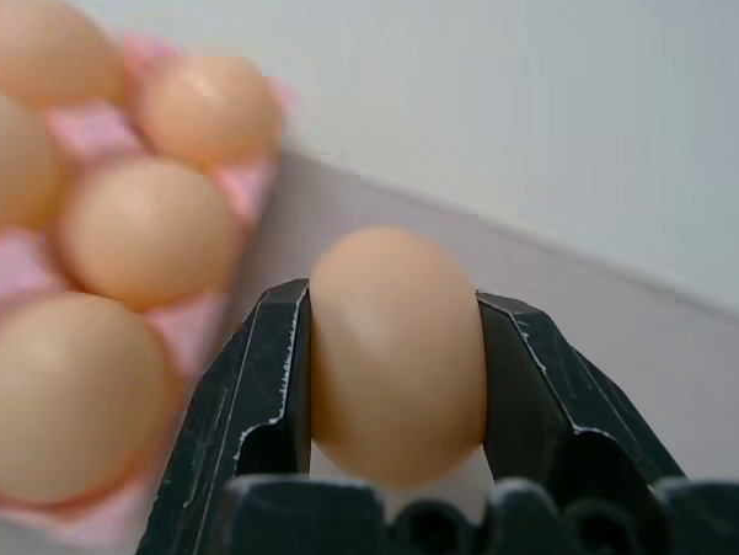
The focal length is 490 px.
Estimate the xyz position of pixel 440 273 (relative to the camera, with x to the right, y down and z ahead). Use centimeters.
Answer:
(1.3, -0.1, 8.8)

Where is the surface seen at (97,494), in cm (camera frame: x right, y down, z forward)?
(-5.3, 4.3, 9.3)

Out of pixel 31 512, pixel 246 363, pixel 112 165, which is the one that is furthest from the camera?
pixel 112 165

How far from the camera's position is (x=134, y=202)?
0.114m

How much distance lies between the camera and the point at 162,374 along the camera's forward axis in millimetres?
96

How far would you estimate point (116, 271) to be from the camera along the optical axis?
0.108 m

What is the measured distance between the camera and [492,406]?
0.264ft

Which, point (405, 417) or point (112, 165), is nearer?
point (405, 417)

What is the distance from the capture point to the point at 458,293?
86 mm

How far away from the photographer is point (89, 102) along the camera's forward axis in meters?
0.134

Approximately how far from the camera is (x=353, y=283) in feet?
0.278

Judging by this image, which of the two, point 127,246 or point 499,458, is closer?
point 499,458

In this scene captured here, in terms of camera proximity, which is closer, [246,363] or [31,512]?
[246,363]

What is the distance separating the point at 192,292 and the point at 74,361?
0.092 ft

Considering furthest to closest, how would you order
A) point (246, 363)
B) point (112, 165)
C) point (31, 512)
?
point (112, 165) > point (31, 512) > point (246, 363)

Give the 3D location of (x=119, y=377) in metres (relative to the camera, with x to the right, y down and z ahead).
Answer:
(-0.048, 0.019, 0.091)

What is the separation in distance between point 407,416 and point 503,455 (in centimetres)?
1.6

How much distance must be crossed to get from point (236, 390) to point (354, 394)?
0.021 metres

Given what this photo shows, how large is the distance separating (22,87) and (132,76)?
0.029m

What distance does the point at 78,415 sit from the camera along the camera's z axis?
8.8 centimetres

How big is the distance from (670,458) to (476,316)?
0.112 feet

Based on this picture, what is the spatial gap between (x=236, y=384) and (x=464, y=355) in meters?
0.037

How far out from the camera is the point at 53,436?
0.088 metres
